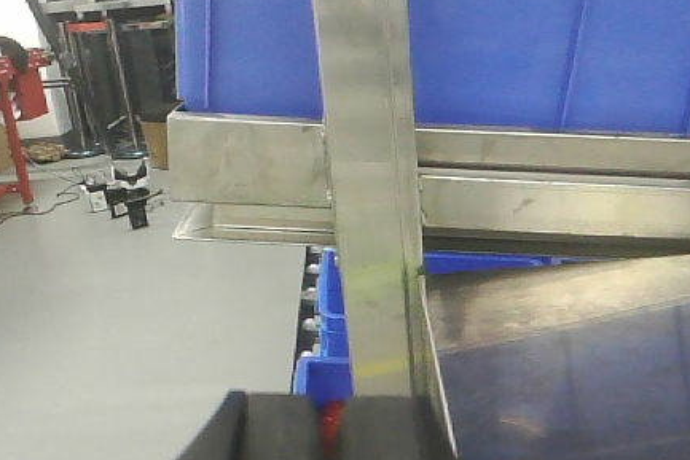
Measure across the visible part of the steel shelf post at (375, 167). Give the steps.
True span ≈ 6.2 cm
Opposite edges: (330, 172), (416, 164)
Apparent span = √((416 − 330)² + (172 − 164)²) = 86 px
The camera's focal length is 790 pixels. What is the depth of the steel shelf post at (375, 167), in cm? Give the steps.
Distance = focal length × true span / apparent span = 790 × 6.2 / 86 = 57.0 cm
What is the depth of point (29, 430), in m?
1.88
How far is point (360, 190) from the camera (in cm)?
57.4
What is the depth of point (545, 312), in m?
0.51
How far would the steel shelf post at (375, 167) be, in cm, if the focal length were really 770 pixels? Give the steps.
Distance = focal length × true span / apparent span = 770 × 6.2 / 86 = 55.5 cm
